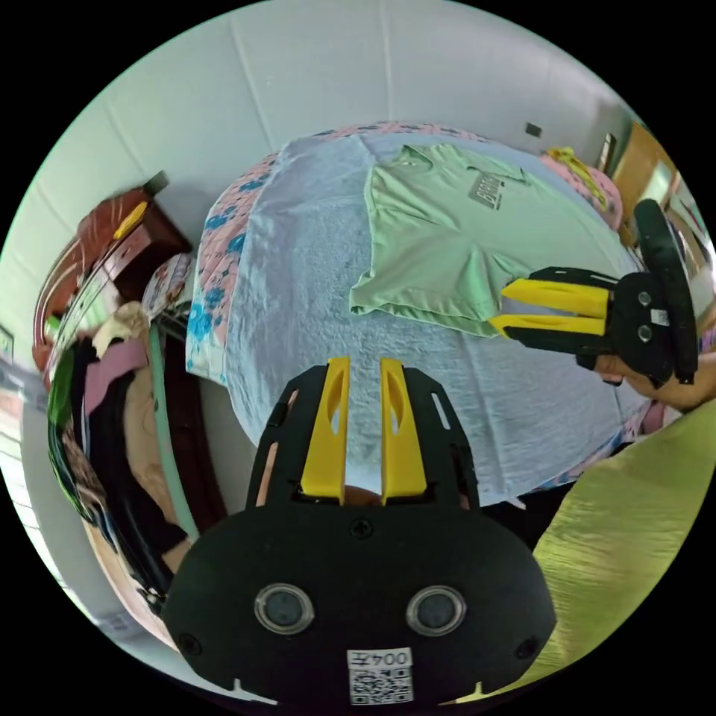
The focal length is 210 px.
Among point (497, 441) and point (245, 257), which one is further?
point (245, 257)

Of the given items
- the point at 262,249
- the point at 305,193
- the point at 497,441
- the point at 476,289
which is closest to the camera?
the point at 497,441

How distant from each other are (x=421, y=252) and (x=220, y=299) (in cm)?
37.4

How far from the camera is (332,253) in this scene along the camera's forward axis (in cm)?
33.1

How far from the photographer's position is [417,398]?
0.092m

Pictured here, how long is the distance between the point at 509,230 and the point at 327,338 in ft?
1.389

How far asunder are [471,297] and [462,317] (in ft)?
0.136

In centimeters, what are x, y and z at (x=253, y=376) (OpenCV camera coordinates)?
(-14.6, 1.6, 26.8)

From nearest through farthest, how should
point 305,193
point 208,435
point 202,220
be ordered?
point 305,193 → point 202,220 → point 208,435

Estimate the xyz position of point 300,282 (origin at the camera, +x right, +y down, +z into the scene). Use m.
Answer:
(-0.095, -0.131, 0.315)

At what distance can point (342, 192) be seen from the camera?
1.283 ft

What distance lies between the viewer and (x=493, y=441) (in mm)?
221

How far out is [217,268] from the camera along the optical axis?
367 mm

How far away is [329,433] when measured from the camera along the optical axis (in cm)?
7.7

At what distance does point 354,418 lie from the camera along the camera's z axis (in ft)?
0.808

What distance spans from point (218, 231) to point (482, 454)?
0.721 meters

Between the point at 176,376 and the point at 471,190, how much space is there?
175.0cm

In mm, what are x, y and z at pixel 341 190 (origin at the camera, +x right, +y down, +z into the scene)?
(-43, -407, 394)

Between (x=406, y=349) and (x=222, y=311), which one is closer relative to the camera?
(x=406, y=349)

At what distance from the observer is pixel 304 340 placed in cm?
28.2

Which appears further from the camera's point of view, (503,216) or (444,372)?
(503,216)

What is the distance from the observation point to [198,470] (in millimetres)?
1020

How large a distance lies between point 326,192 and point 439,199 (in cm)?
25.8
